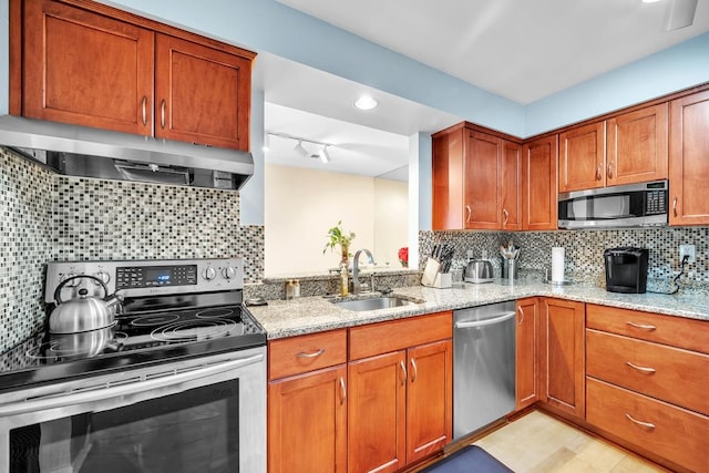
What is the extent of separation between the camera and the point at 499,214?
264 centimetres

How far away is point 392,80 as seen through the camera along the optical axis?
75.5 inches

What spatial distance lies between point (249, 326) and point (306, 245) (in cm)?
406

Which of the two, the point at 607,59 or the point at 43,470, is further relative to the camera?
the point at 607,59

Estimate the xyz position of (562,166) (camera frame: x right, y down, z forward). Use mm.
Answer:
(1682, -565, 2525)

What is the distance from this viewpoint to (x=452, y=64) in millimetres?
2094

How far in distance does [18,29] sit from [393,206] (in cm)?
560

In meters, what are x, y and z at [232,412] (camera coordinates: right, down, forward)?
(-0.46, 0.66, 1.17)

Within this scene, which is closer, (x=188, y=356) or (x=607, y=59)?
(x=188, y=356)

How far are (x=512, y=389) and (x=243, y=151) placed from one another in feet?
7.48

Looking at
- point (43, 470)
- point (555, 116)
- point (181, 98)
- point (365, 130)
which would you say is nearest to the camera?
point (43, 470)

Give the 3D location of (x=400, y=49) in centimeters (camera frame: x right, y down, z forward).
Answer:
(28, -115, 192)

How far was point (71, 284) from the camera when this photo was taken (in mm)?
1374

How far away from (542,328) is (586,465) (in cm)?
81

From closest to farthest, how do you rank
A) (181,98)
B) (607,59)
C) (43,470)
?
(43,470) → (181,98) → (607,59)

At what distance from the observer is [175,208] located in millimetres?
1680

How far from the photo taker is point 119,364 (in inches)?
38.2

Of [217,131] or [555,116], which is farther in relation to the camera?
[555,116]

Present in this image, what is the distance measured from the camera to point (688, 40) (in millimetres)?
1865

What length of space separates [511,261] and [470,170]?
1.00m

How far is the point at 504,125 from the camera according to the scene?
2590 mm

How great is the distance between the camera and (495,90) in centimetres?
246

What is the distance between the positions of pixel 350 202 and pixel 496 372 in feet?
13.7
